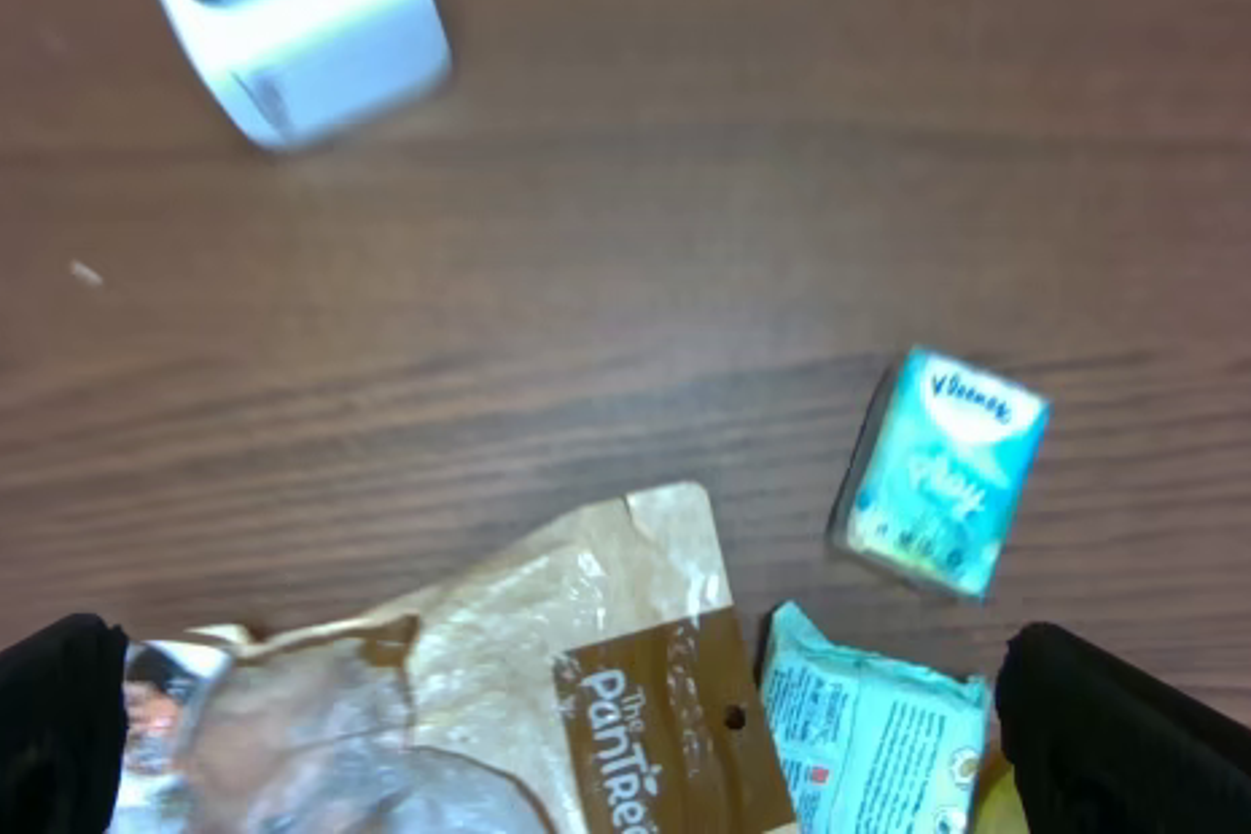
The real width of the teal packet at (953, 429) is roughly 54 mm.
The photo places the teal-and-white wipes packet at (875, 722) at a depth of 279 mm.
